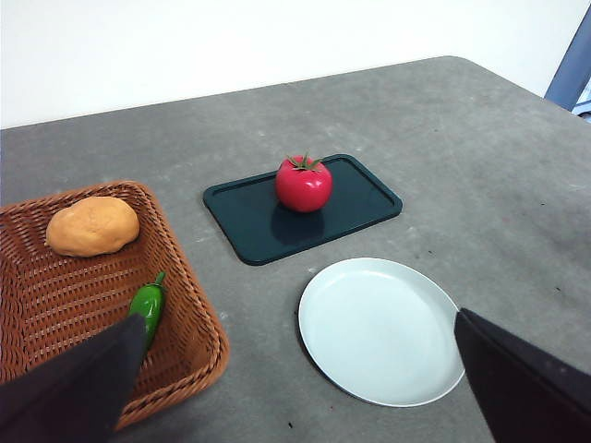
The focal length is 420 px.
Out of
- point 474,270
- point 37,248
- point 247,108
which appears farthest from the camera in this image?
point 247,108

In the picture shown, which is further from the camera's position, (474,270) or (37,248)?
(474,270)

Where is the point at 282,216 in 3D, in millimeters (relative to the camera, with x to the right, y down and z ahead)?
(-29, -8, 591)

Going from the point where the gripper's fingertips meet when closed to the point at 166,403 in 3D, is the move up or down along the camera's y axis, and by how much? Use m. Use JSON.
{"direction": "down", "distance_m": 0.114}

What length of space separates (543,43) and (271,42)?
0.988m

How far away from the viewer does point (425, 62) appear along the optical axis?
3.563 feet

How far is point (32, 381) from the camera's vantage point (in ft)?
0.277

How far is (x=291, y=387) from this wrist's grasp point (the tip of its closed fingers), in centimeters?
31.9

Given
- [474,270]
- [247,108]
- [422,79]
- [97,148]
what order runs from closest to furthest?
[474,270] < [97,148] < [247,108] < [422,79]

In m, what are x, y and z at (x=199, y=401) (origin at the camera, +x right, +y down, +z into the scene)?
(-0.097, 0.168, 0.394)

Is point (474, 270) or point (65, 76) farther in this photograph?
point (65, 76)

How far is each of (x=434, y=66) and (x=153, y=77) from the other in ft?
2.253

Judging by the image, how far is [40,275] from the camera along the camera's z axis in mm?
469

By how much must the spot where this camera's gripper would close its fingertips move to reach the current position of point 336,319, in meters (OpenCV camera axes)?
(0.038, 0.080, 0.348)

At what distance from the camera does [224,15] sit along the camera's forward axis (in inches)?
29.91

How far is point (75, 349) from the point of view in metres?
0.099

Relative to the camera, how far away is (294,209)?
0.584m

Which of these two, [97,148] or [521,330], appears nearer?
[521,330]

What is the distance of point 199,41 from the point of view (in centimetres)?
76.7

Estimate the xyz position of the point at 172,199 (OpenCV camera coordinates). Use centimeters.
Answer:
(-18.5, -3.2, 59.9)

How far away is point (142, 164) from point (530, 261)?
0.584 m

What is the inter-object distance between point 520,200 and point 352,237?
30.6 cm

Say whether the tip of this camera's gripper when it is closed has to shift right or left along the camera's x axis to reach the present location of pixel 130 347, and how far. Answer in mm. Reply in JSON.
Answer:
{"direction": "left", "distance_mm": 47}

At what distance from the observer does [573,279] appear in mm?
562

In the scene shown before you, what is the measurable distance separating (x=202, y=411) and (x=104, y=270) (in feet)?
0.658

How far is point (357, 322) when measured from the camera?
1.550 feet

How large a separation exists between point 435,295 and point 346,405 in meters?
0.176
